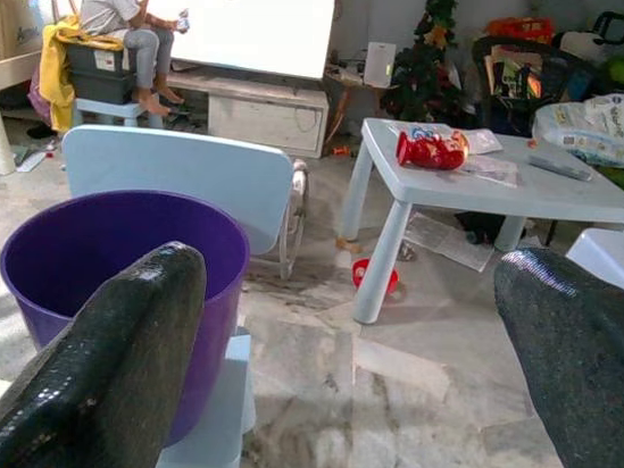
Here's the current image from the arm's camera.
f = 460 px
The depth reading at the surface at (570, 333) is 0.07 m.
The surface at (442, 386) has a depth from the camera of 1.20 m.
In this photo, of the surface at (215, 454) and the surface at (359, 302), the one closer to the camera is the surface at (215, 454).
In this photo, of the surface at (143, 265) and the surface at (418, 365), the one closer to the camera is the surface at (143, 265).
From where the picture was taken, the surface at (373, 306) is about 1.32 m away.
